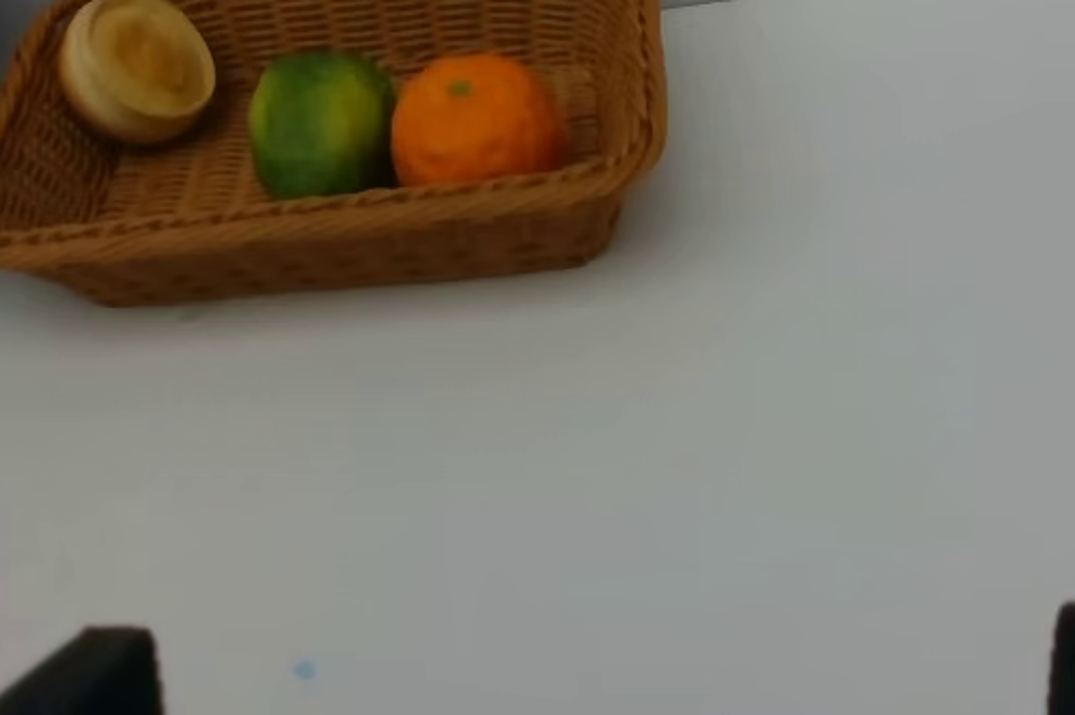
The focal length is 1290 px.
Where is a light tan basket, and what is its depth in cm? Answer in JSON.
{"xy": [304, 257], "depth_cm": 53.5}
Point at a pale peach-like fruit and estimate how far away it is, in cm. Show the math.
Pixel: (136, 65)
Opposite edges: (83, 120), (187, 16)
Size in the image = sqrt((187 - 83)^2 + (120 - 16)^2) = 147 px
Physical size ≈ 7.1 cm
Depth = focal length * physical size / size in the image = 1290 * 7.1 / 147 = 62.3 cm
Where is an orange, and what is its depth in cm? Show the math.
Pixel: (479, 119)
Opposite edges: (393, 131), (563, 107)
Size in the image = sqrt((563 - 393)^2 + (131 - 107)^2) = 172 px
Physical size ≈ 7.3 cm
Depth = focal length * physical size / size in the image = 1290 * 7.3 / 172 = 54.8 cm
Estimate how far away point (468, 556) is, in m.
0.463
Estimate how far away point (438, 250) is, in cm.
53.6
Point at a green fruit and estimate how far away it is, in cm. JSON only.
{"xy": [322, 123], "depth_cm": 53.9}
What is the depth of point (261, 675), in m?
0.442
